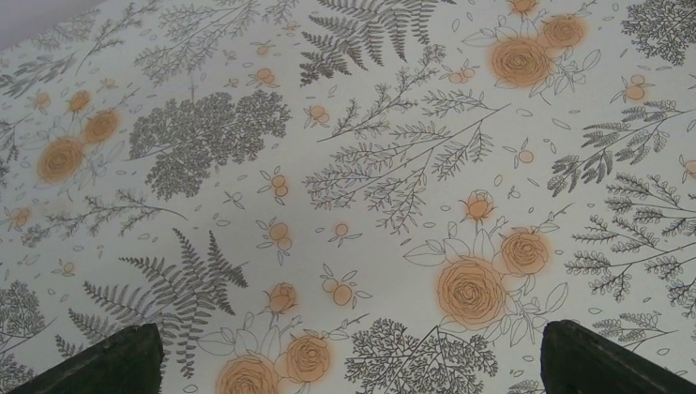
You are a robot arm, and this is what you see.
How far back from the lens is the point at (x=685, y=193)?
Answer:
about 24.9 cm
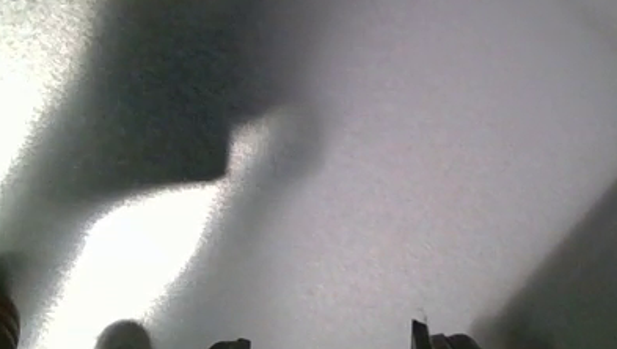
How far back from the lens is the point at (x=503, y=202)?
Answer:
about 14.1 cm
